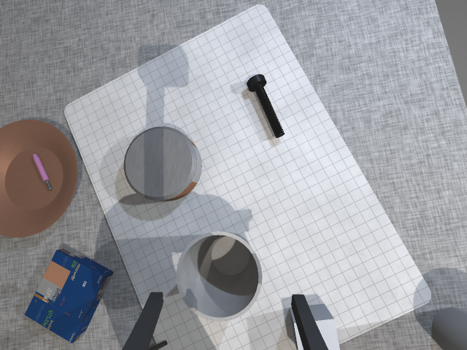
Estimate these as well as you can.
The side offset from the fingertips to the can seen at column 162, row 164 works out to 3 inches to the left.
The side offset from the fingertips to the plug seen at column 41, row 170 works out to 9 inches to the left.
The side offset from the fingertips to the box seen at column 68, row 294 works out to 7 inches to the left.
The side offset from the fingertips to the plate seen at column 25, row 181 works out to 10 inches to the left.
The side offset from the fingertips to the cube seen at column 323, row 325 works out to 4 inches to the right.
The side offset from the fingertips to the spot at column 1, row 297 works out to 11 inches to the left.
